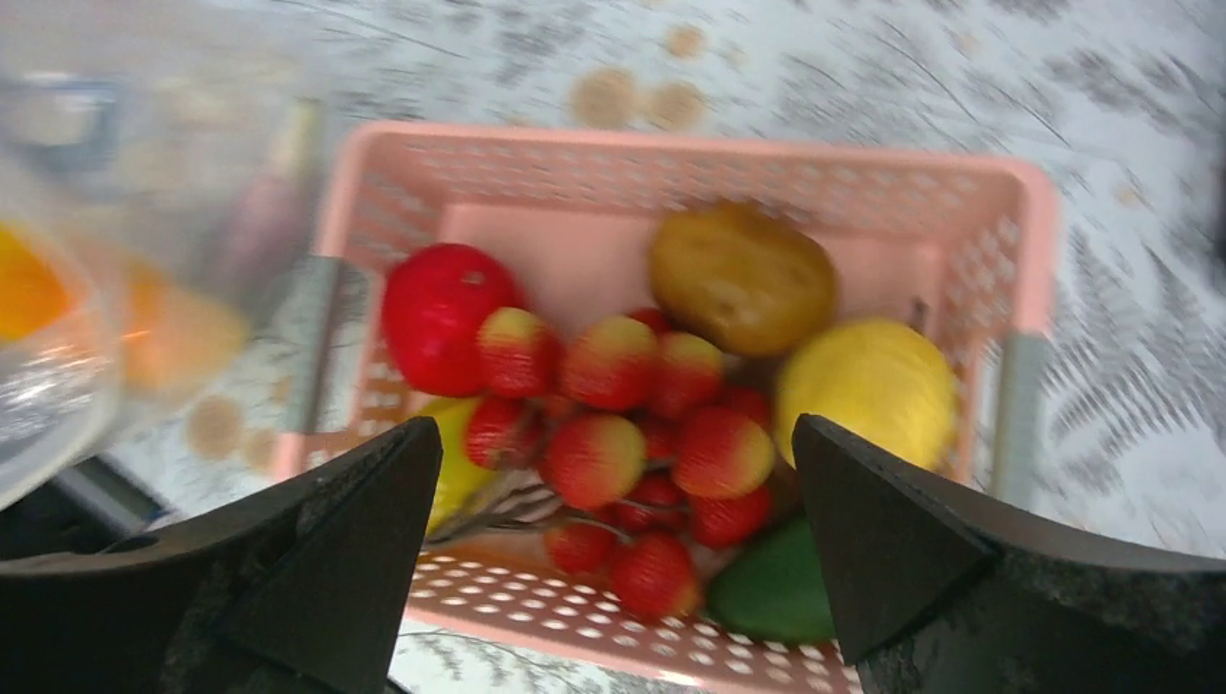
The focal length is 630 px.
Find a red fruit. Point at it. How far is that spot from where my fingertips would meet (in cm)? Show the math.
Where the fingertips would meet: pixel (615, 431), depth ≈ 14.9 cm
Red fruit: pixel (448, 285), depth ≈ 27.9 cm
Forward = object depth − fingertip depth = 27.9 − 14.9 = 13.0 cm
Right of the fingertips ≈ -7.5 cm
Down from the fingertips ≈ -4.9 cm
Total distance = √(forward² + right² + down²) = √(13.0² + (-7.5)² + (-4.9)²) = 15.8 cm
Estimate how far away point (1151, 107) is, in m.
0.296
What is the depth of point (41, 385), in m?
0.193
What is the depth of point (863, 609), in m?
0.108
